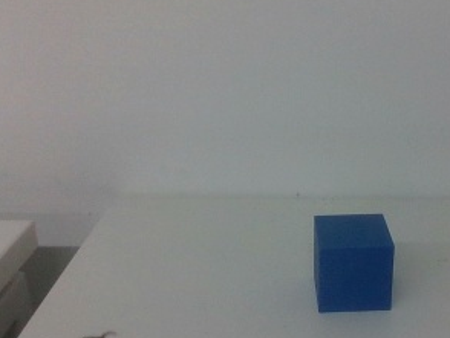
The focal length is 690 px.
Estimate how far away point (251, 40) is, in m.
0.577
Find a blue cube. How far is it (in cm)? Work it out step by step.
Location: (352, 260)
Endpoints: (354, 214), (354, 311)
Apparent size = 311 − 214 = 97 px
True size ≈ 6.6 cm
Distance from the camera = focal length × true size ÷ apparent size = 690 × 6.6 ÷ 97 = 46.9 cm
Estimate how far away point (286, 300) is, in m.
0.481
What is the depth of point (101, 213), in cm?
65.0
